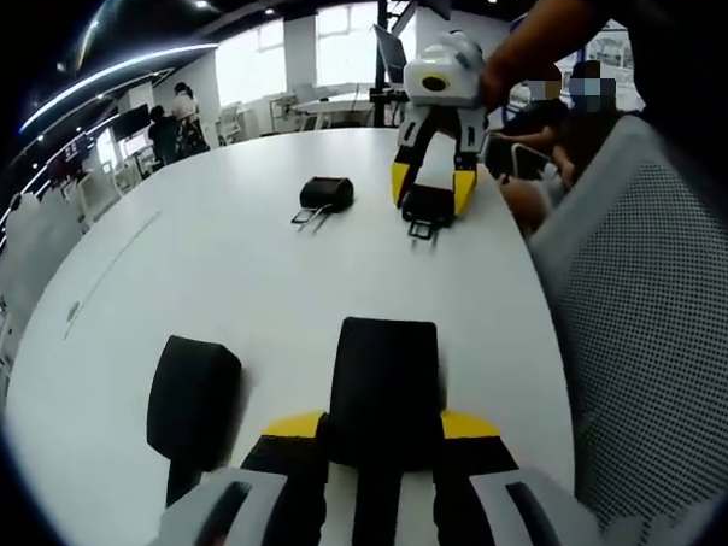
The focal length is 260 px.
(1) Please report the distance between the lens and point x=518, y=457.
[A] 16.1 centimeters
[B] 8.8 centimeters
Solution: B
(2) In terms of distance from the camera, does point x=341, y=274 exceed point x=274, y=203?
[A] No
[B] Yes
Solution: A
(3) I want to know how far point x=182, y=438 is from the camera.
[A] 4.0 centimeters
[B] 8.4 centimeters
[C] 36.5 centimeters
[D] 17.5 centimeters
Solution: B
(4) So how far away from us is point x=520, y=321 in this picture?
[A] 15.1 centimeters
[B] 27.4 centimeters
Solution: A
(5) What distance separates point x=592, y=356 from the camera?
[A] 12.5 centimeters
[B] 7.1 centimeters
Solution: A
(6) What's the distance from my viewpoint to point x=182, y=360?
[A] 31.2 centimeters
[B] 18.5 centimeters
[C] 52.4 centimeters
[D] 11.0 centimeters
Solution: D
